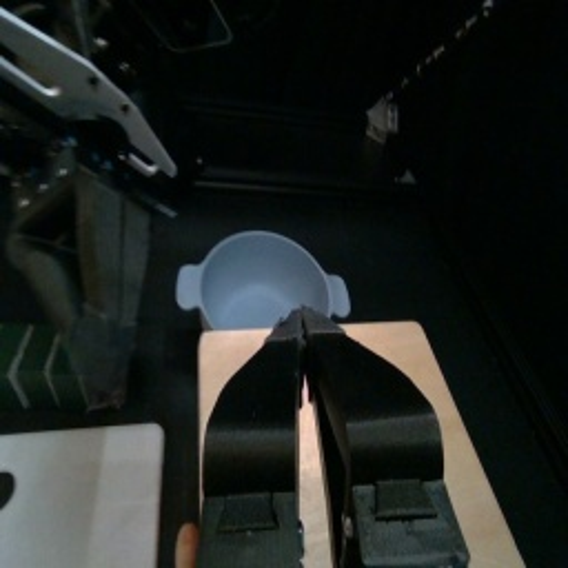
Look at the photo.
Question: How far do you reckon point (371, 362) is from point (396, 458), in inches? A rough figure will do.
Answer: ~1in

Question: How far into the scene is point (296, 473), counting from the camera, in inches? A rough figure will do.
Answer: ~3in

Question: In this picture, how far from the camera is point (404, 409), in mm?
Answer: ~75mm

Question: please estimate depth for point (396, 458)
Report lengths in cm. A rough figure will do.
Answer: ~7cm

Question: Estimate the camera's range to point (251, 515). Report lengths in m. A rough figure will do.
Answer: ~0.07m

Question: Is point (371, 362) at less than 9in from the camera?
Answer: Yes

